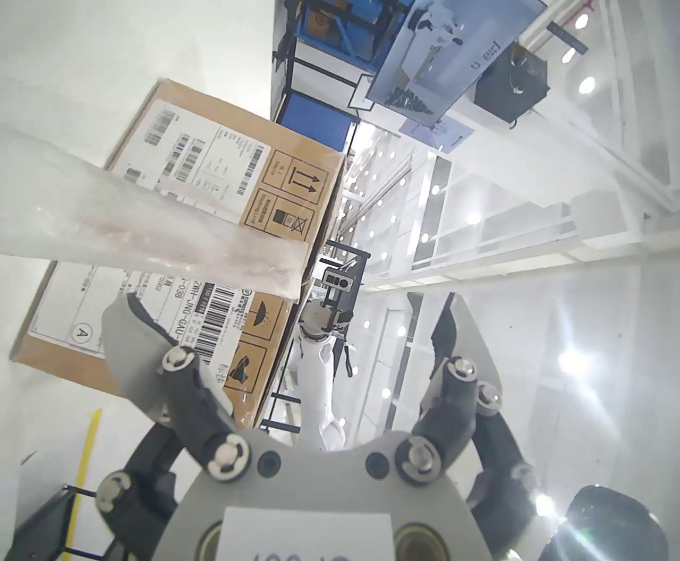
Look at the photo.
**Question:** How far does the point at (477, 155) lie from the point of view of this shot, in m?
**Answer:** 3.7 meters

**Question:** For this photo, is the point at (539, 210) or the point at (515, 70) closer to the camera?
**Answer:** the point at (515, 70)

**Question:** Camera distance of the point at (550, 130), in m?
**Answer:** 3.2 meters

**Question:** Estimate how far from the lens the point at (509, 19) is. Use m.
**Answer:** 1.6 meters

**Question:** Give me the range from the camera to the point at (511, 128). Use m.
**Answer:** 3.3 meters

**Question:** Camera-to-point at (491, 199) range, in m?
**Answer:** 4.6 meters

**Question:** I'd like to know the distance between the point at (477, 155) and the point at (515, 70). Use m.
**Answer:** 1.3 meters

